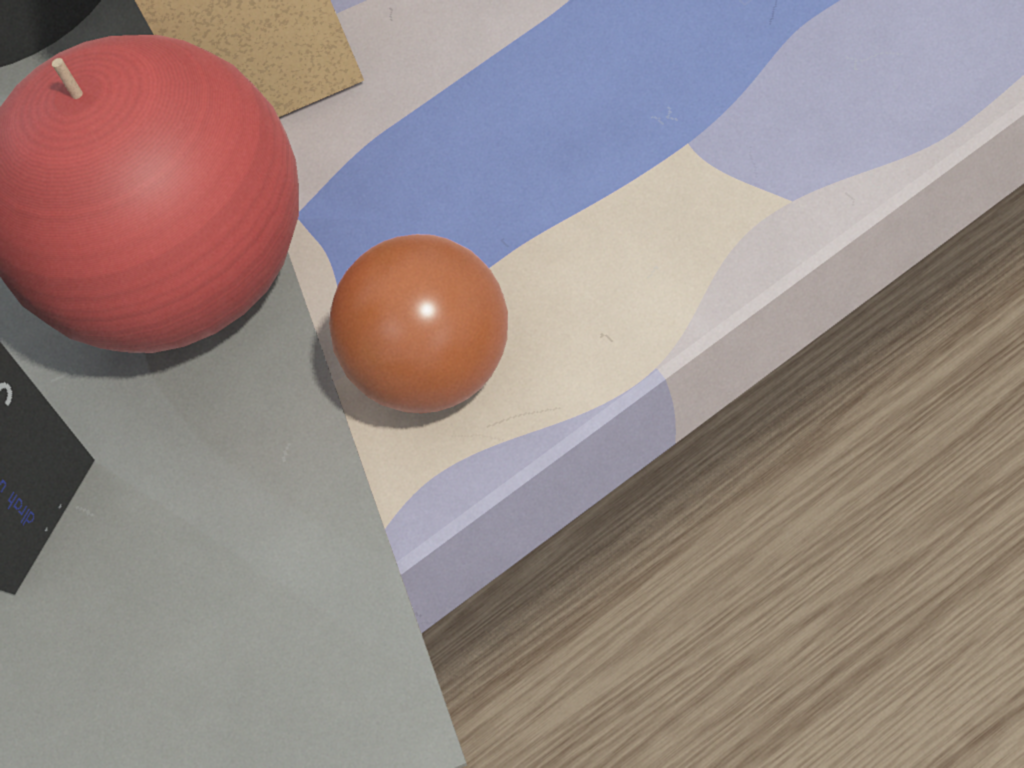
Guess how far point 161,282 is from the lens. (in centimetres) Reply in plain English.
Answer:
Point 161,282 is at a depth of 40.3 cm.
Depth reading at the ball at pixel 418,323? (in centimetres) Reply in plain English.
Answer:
The camera depth at the ball at pixel 418,323 is 38.9 cm.
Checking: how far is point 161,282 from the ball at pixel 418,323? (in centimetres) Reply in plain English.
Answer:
As the crow flies, point 161,282 to the ball at pixel 418,323 is 5.9 cm.
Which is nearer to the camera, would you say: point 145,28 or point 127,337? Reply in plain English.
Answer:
Between point 145,28 and point 127,337, the lens is nearest to point 127,337.
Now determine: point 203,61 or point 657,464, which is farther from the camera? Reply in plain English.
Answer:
Looking at point 203,61 and point 657,464, the one further back is point 657,464.
